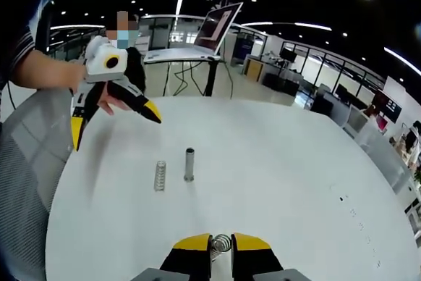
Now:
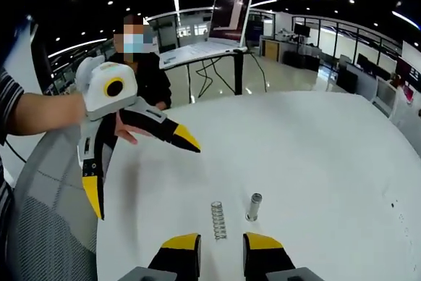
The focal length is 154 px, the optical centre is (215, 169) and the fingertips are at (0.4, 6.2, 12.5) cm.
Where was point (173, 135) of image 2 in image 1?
[143, 106]
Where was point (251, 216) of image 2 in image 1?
[188, 176]
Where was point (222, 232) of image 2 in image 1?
[160, 186]
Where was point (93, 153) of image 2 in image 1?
[84, 104]
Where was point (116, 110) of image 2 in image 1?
[106, 80]
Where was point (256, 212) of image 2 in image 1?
[192, 172]
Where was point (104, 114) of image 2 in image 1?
[97, 81]
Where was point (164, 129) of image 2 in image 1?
[137, 103]
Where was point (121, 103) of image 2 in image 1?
[112, 76]
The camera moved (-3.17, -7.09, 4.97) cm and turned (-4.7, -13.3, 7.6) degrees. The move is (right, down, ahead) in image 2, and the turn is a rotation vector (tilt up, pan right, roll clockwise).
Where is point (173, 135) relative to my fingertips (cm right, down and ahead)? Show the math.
Same point in image 1: (143, 106)
Lens distortion: too large to triangulate
Estimated depth ~ 20.6 cm
Right of the camera ~ -6.0 cm
Down from the camera ~ -4.8 cm
From the fingertips = (right, down, depth) - fingertips = (-6.0, -4.8, 20.6) - (0.4, 6.2, 12.5) = (-6.4, -11.0, 8.1) cm
Is that point where the fingertips would close? no
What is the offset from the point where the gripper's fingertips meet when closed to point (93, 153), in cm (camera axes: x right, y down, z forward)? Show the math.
Same point in image 1: (84, 104)
Lens distortion: too large to triangulate
Estimated depth ~ 13.6 cm
Right of the camera ~ -14.2 cm
Down from the camera ~ -1.8 cm
From the fingertips = (right, down, depth) - fingertips = (-14.2, -1.8, 13.6) - (0.4, 6.2, 12.5) = (-14.6, -8.0, 1.1) cm
Is that point where the fingertips would close? no
